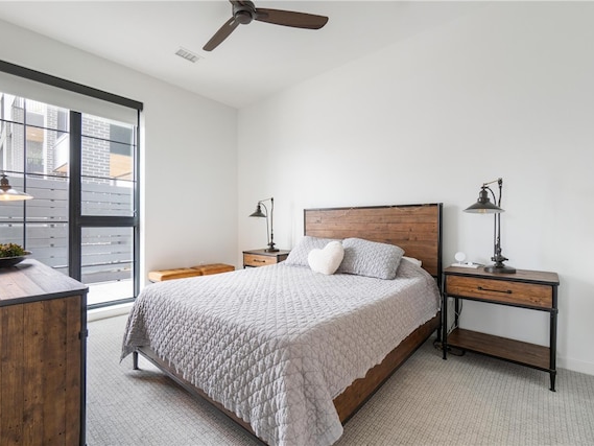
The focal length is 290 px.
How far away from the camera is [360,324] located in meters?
1.59

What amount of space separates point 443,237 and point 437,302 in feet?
2.03

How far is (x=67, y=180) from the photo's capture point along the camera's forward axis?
319cm

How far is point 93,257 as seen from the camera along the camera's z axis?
11.2 ft

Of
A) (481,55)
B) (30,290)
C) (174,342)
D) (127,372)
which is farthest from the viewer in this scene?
(481,55)

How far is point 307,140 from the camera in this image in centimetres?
387

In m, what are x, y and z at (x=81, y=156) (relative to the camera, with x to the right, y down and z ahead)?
(-2.52, -0.78, 3.32)

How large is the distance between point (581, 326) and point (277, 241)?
3234 millimetres

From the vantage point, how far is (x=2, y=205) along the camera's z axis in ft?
9.13

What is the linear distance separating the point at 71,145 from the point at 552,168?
15.3 feet

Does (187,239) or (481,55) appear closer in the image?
(481,55)

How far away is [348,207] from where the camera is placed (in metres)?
3.41

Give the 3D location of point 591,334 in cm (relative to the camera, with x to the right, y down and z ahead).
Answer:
(218, 83, 218)

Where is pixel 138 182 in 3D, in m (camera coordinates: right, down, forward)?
(-2.10, -0.54, 3.75)

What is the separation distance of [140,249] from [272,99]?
111 inches

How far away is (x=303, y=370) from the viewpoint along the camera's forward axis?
120cm

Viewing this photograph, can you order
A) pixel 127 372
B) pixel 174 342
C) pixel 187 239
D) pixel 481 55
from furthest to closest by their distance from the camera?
pixel 187 239 → pixel 481 55 → pixel 127 372 → pixel 174 342

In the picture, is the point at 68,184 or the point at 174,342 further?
the point at 68,184

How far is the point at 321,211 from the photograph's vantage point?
3632 mm

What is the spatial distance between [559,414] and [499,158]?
6.12 feet

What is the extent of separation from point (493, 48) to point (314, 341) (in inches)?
114

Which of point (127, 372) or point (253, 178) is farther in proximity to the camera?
point (253, 178)

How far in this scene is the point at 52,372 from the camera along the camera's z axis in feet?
3.97
